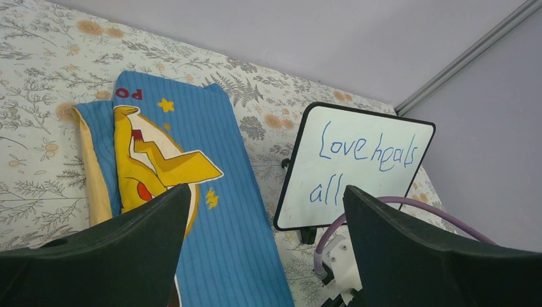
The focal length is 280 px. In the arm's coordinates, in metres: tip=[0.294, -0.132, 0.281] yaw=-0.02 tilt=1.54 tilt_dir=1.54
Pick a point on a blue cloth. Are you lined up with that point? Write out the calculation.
Blue cloth: at (233, 198)
Where the gripper would land if lowered straight down: (173, 288)
Error right in the image ≈ 0.064 m
Error up in the image ≈ 0.141 m
Image right, in the arm's axes = (cos(yaw), sin(yaw)) = (cos(-0.02), sin(-0.02)) = (1.000, -0.020)
Image up, in the arm's axes = (-sin(yaw), cos(yaw)) = (0.020, 1.000)
Move = error right × image right + error up × image up = 0.064 × (1.000, -0.020) + 0.141 × (0.020, 1.000) = (0.067, 0.140) m
New position = tip + move = (0.294, -0.132) + (0.067, 0.140) = (0.361, 0.008) m
Distance to move = √(0.067² + 0.140²) = 0.155 m
Lined up (within 0.02 m)? 0.155 ≥ 0.02, so no
